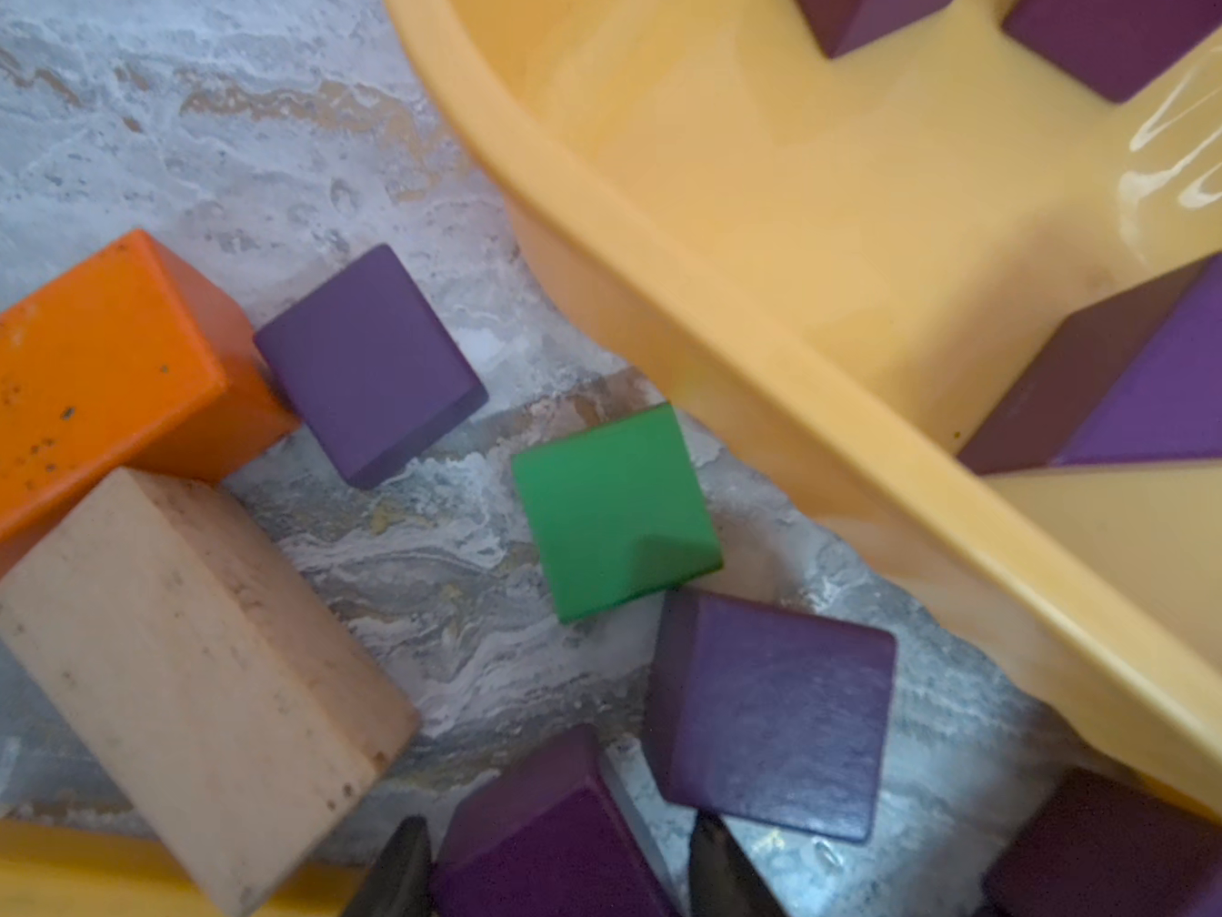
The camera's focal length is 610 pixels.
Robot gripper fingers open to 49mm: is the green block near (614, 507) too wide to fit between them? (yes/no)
No
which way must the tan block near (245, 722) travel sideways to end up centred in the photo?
Right
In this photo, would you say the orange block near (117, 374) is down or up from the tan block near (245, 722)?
Up
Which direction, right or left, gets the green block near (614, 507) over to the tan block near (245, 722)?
Left
